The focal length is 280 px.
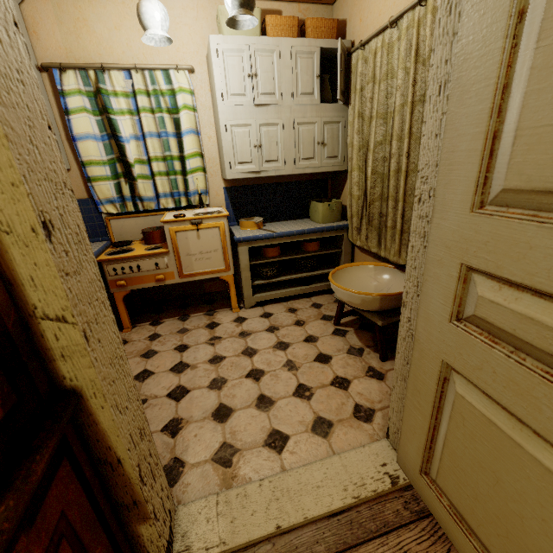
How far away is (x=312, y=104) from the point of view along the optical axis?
2.65 metres

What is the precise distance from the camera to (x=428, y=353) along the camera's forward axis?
1054 mm

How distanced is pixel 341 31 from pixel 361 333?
9.68 feet

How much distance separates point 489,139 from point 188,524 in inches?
70.1

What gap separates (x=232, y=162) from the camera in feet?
8.61

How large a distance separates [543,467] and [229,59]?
3.05m

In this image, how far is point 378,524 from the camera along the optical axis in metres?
1.18

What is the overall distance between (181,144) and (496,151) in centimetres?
277

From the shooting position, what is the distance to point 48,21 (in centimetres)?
232

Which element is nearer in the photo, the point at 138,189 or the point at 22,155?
the point at 22,155

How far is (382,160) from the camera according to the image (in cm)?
230

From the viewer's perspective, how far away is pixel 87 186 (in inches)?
110

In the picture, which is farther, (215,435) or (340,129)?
(340,129)

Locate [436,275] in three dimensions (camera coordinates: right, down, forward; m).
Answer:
(0.55, 0.00, 0.95)

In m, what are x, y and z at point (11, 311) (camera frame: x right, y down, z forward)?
(-0.56, 0.07, 0.58)

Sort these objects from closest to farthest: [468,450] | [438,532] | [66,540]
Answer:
[66,540], [468,450], [438,532]

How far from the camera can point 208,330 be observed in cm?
270

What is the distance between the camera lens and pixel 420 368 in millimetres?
1108

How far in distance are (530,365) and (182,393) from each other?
1.90m

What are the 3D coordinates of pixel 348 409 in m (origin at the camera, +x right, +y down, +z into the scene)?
(0.45, 0.84, 1.73)

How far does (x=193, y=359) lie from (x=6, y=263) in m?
1.86

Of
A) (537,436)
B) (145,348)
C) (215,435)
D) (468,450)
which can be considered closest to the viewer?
(537,436)

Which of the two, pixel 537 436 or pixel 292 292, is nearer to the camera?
pixel 537 436
